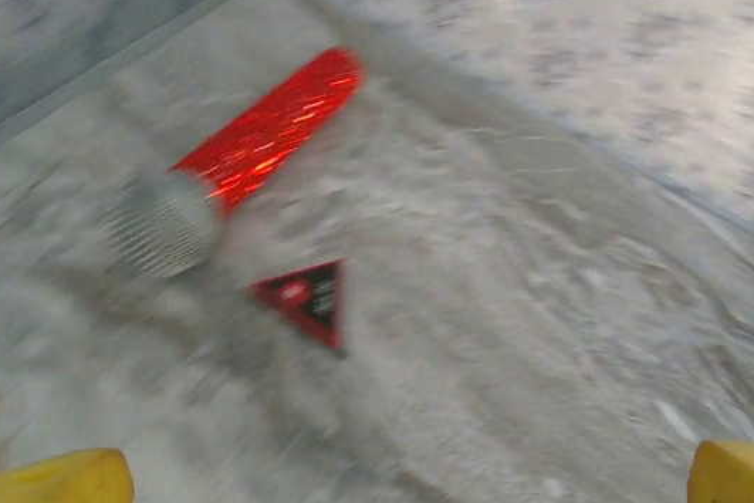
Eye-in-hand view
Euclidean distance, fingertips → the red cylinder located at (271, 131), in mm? 282 millimeters
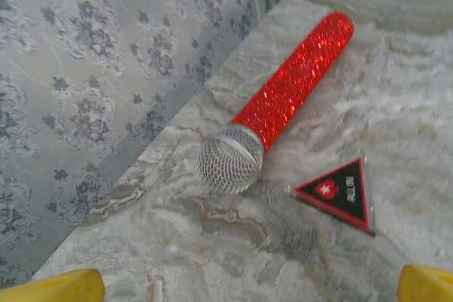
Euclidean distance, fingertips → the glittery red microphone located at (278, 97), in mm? 185 millimeters
